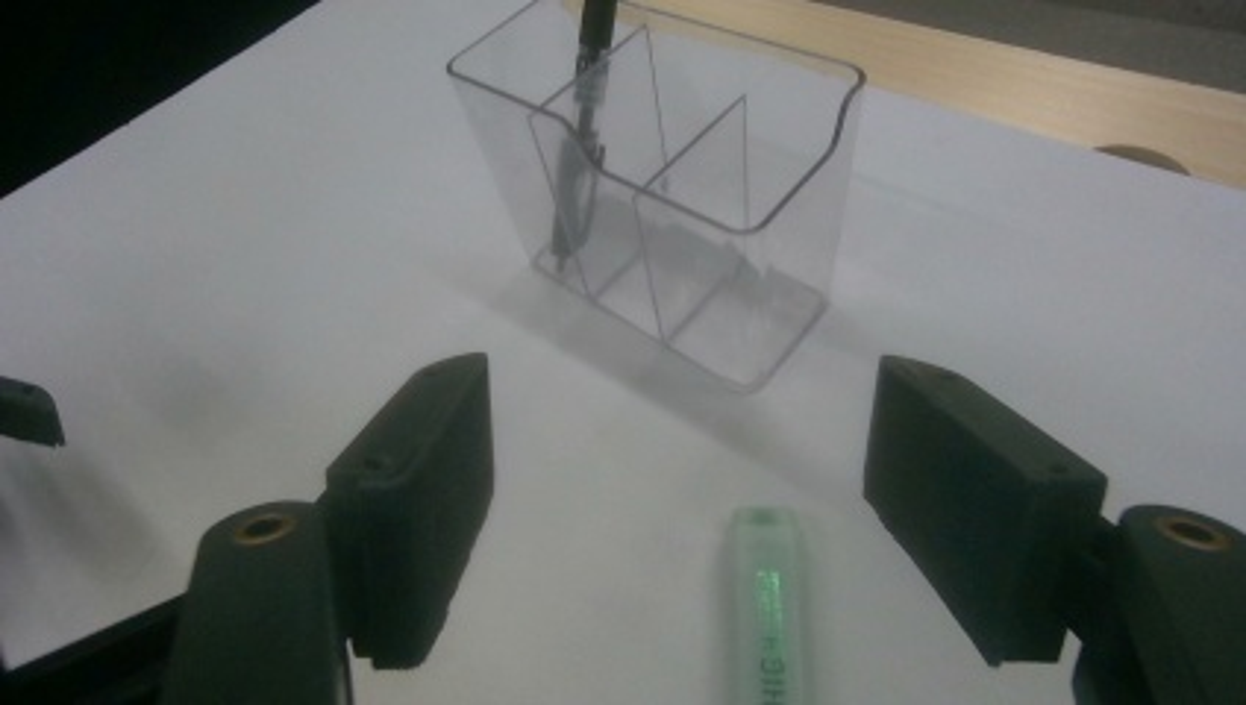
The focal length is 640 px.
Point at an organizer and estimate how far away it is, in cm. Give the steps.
Pixel: (715, 157)
Edges: (480, 139), (837, 238)
Span in pixels = √((837 − 480)² + (238 − 139)²) = 370 px
True span ≈ 13.4 cm
Depth = focal length × true span ÷ span in pixels = 640 × 13.4 ÷ 370 = 23.2 cm
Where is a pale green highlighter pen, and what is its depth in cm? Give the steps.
Pixel: (762, 536)
Edges: (734, 607), (804, 605)
Span in pixels = √((804 − 734)² + (607 − 605)²) = 70 px
True span ≈ 2.0 cm
Depth = focal length × true span ÷ span in pixels = 640 × 2.0 ÷ 70 = 18.3 cm
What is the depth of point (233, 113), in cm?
42.7
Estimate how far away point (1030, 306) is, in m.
0.247
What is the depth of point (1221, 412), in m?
0.212
